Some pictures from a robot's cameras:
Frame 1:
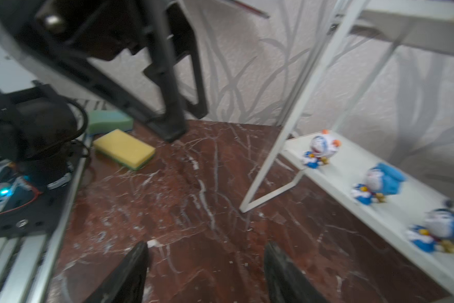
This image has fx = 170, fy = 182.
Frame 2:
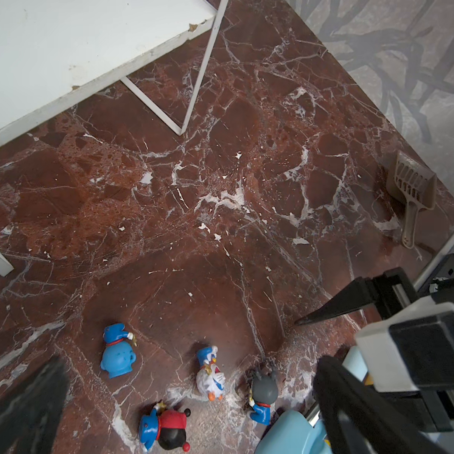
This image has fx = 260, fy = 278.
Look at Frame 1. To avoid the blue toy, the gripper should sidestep left.
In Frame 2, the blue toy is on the left.
